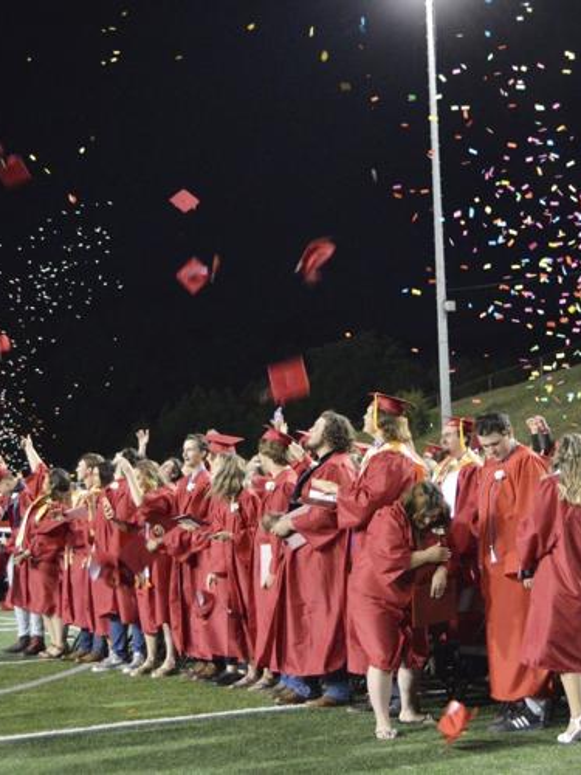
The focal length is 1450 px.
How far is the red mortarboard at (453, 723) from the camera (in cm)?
814.1
